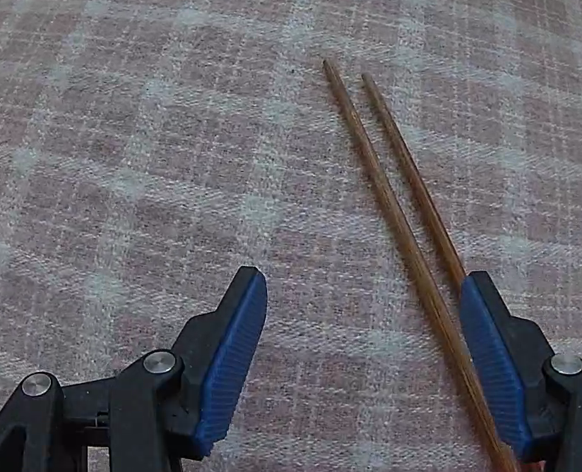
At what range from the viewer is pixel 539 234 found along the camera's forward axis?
153 millimetres

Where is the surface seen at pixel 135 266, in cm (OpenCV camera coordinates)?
(-5.3, 1.2, 14.4)

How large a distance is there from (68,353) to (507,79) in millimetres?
211

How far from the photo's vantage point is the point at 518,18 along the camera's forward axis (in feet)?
0.588

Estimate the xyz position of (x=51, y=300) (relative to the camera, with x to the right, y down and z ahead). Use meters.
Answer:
(-0.086, 0.026, 0.138)

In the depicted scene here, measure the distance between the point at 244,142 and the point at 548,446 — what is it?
0.440ft

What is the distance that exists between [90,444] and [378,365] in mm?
94

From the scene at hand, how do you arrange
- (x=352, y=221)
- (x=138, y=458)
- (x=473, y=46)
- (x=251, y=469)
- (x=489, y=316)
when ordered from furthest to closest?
(x=473, y=46)
(x=352, y=221)
(x=251, y=469)
(x=489, y=316)
(x=138, y=458)

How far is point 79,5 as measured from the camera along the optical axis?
16.7 cm

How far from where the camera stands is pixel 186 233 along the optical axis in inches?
5.78

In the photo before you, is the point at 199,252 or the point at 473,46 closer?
the point at 199,252

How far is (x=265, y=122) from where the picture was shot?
15.8cm

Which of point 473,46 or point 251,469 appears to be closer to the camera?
point 251,469

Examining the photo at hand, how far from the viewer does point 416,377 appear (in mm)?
139

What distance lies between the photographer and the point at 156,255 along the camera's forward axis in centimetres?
14.5

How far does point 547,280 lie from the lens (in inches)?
5.84

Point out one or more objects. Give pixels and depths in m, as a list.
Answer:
- pink checked cloth (75,111): 0.155 m

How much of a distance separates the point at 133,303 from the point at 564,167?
18.0 centimetres
